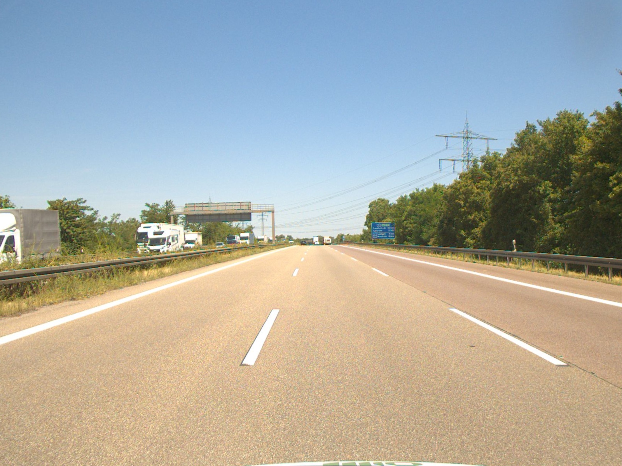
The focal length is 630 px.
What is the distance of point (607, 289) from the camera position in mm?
17832

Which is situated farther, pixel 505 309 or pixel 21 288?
pixel 21 288

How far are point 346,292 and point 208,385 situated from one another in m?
11.3

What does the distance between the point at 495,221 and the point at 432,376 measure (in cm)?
4283

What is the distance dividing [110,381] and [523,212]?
38834 mm

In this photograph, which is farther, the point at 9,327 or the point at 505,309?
the point at 505,309

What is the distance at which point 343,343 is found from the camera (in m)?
9.09

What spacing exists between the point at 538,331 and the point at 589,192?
23.3 metres

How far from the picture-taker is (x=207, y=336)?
32.5 feet

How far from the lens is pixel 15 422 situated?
17.7 feet

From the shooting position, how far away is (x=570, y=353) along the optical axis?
800 centimetres

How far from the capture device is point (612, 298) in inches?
593

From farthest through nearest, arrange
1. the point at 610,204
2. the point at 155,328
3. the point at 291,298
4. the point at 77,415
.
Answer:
the point at 610,204
the point at 291,298
the point at 155,328
the point at 77,415

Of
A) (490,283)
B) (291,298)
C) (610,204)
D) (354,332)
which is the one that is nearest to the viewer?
(354,332)

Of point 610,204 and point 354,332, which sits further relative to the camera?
point 610,204

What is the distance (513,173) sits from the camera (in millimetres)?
46145

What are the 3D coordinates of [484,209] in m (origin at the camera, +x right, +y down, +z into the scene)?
(16.14, -2.10, 57.73)

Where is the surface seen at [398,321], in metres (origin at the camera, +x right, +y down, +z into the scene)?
(1.59, 1.54, 11.35)

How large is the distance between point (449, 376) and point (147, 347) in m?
4.34

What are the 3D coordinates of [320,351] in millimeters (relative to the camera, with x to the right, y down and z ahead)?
(123, 1522, 8489)

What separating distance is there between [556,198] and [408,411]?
3612 cm

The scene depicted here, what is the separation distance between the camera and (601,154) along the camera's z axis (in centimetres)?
2908

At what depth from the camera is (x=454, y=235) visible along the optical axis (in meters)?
63.7
